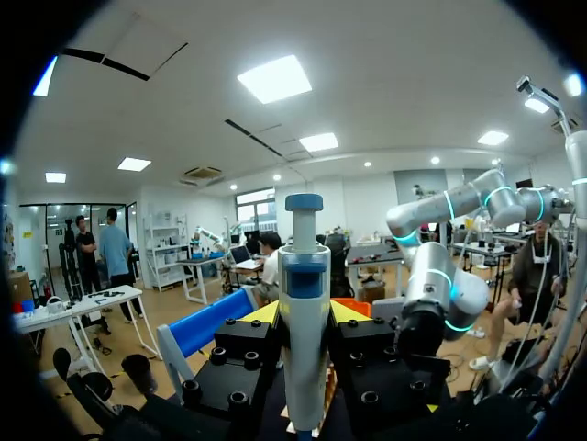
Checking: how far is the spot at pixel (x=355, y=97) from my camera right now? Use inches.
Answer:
76.0
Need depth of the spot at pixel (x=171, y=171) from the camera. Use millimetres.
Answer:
3337
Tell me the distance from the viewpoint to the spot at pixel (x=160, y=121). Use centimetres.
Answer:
167.5
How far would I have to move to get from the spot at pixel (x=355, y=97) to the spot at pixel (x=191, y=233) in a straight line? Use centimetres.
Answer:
498.8
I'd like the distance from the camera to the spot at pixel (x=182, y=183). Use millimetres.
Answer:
4142
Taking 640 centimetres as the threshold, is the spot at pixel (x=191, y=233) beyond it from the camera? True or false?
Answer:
False
